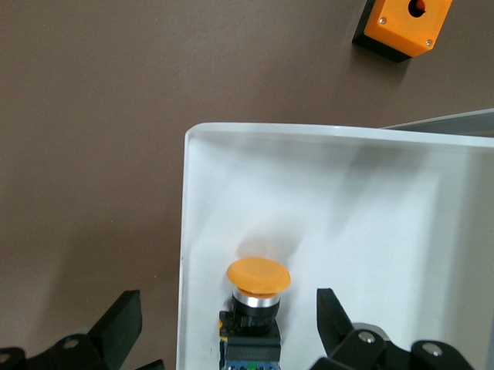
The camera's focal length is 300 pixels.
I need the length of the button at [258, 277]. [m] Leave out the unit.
0.038

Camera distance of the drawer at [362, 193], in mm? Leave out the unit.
202

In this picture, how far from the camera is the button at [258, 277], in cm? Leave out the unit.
17.5

